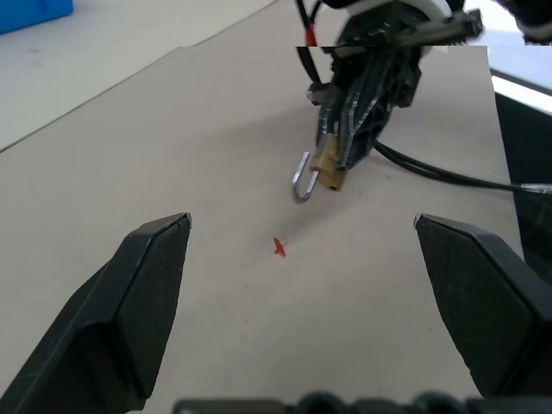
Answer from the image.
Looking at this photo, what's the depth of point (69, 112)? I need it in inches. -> 12
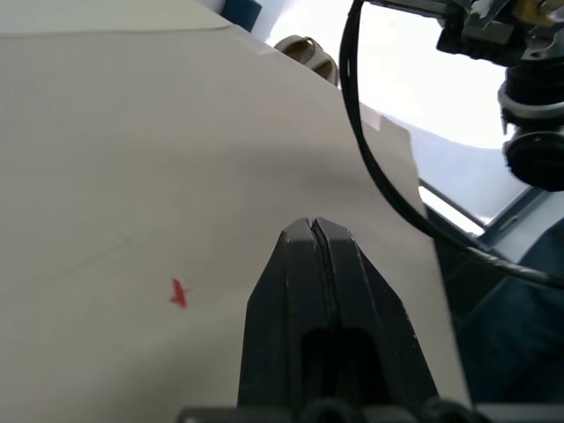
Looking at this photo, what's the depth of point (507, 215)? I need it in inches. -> 47
